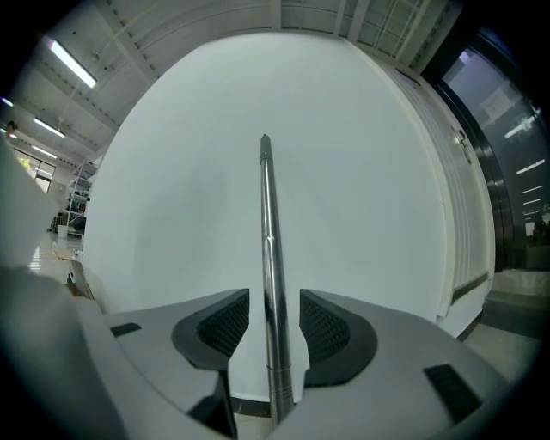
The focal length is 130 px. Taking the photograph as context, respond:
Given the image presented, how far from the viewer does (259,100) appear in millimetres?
352

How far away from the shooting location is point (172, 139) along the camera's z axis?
0.341m
